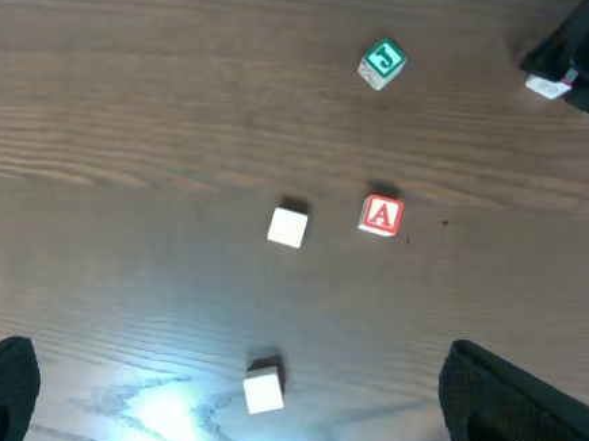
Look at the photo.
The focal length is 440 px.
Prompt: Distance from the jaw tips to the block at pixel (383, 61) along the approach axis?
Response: ~0.355 metres

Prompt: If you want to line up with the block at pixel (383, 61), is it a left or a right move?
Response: Right

